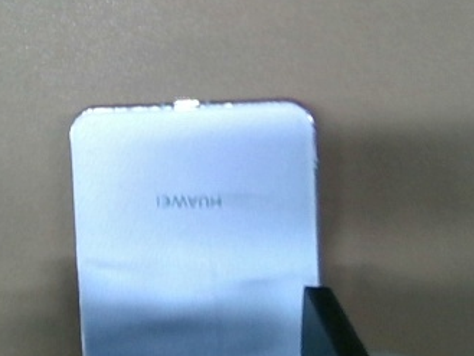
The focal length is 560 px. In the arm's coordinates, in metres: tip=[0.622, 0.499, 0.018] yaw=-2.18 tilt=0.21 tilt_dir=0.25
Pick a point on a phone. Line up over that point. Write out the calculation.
Phone: pixel (195, 239)
Spot straight below the gripper: (146, 297)
Error right in the picture ≈ 0.016 m
Error up in the picture ≈ 0.017 m
Picture right, in the arm's axes = (cos(yaw), sin(yaw)) = (cos(-2.18), sin(-2.18)) = (-0.572, -0.820)
Picture up, in the arm's axes = (-sin(yaw), cos(yaw)) = (0.820, -0.572)
Move = error right × picture right + error up × picture up = 0.016 × (-0.572, -0.820) + 0.017 × (0.820, -0.572) = (0.005, -0.023) m
Goal = tip + move = (0.622, 0.499) + (0.005, -0.023) = (0.627, 0.476) m
Length of the move = √(0.005² + (-0.023)²) = 0.024 m
Lined up before the move (within 0.02 m)? 0.024 ≥ 0.02, so no
